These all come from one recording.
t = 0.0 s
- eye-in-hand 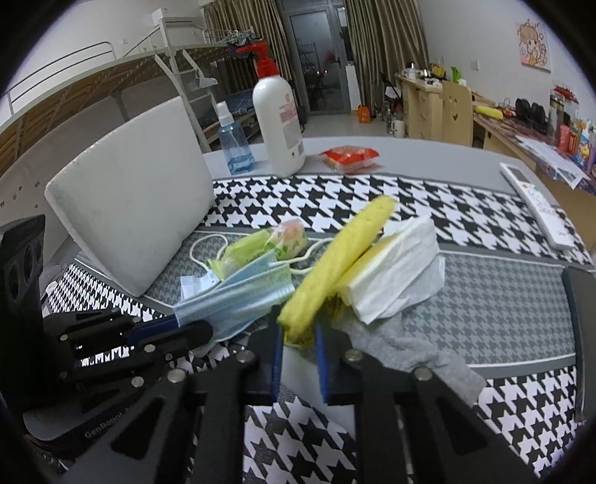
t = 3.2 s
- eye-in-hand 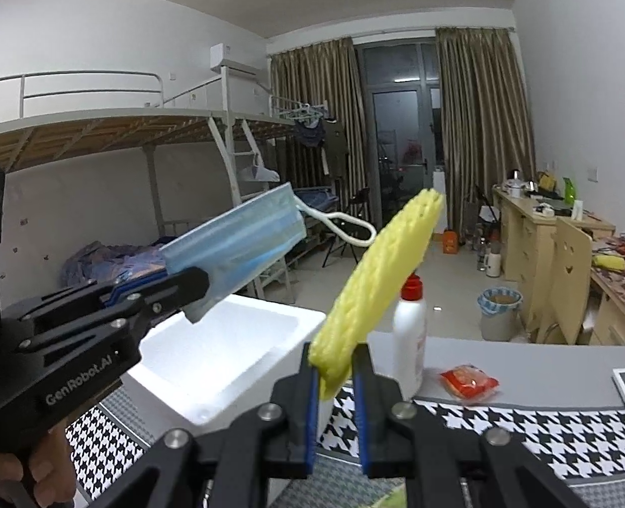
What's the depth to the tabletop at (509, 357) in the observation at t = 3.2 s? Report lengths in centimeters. 41.3
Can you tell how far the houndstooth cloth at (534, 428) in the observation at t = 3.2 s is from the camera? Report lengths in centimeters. 26.7
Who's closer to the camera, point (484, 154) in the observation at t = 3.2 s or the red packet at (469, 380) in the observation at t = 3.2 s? red packet at (469, 380) in the observation at t = 3.2 s
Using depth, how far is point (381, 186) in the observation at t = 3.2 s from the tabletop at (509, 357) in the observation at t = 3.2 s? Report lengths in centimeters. 373.3
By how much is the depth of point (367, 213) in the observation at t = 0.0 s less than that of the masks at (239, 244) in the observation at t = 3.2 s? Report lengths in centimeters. 3.0
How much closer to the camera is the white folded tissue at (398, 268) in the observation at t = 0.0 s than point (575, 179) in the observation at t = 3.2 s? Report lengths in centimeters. 157.2
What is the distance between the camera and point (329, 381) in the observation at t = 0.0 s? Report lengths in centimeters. 7.0
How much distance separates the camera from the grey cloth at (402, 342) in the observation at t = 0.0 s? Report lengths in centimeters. 12.4
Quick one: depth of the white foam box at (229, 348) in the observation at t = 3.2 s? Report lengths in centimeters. 38.3
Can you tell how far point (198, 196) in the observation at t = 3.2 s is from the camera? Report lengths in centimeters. 300.3
